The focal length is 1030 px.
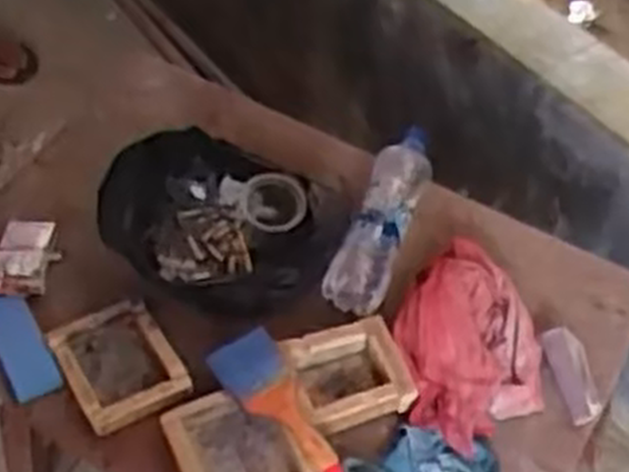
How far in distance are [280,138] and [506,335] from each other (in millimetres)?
369

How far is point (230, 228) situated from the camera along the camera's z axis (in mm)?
1117

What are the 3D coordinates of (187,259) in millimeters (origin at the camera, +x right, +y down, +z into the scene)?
(-134, 25, 1096)

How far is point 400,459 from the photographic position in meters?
0.992

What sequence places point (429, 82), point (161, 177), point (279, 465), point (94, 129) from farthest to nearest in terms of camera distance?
point (429, 82) > point (94, 129) > point (161, 177) > point (279, 465)

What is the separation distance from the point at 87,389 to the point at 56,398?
1.30 inches

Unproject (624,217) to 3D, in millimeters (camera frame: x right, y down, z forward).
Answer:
(391, -23, 1273)

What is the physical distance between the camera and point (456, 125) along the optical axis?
1.513 meters

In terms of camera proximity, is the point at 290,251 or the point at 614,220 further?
the point at 614,220

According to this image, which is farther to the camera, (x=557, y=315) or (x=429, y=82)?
(x=429, y=82)

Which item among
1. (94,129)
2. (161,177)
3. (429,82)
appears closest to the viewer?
(161,177)

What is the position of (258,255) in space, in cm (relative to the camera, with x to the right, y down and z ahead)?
(-5.9, 2.0, 108.0)

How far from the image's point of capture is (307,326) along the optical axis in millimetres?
1093

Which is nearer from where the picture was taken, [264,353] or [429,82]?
[264,353]

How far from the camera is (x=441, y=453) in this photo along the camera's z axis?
994mm

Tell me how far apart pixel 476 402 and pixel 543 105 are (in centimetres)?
46.8

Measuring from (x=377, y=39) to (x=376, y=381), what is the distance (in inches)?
25.85

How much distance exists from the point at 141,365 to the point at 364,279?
0.799ft

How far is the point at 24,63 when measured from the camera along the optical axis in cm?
196.3

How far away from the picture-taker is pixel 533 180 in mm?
1430

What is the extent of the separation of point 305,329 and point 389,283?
0.107 m

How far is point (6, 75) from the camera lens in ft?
6.425

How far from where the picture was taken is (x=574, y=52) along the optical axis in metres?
1.308
